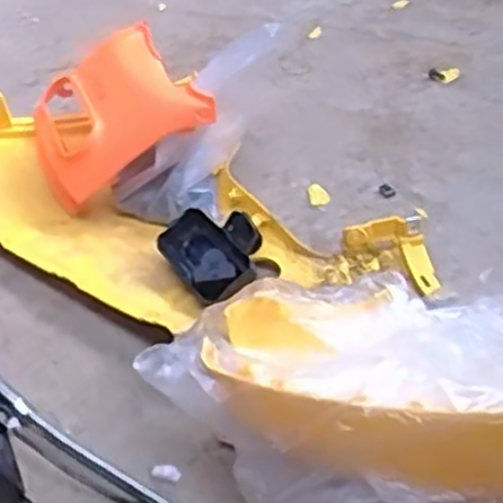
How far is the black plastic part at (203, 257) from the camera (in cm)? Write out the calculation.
Opposite edges: (188, 209), (243, 286)
Physical size ≈ 8.2 cm
Size in pixels = √((243 − 188)² + (286 − 209)²) = 95 px
Focal length ≈ 780 px
Distance from the camera = focal length × physical size ÷ size in pixels = 780 × 8.2 ÷ 95 = 67.3 cm
